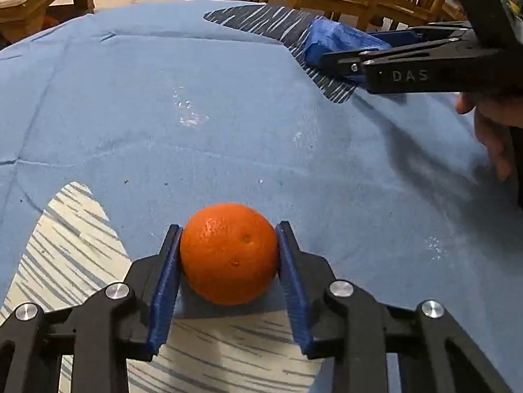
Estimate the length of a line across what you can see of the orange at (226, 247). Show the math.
True size ≈ 3.8 cm
Opposite edges: (210, 206), (249, 302)
Size in pixels = √((249 − 210)² + (302 − 206)²) = 104 px
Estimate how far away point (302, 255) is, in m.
0.096
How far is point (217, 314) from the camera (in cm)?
11.0
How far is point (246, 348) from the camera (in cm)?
10.2
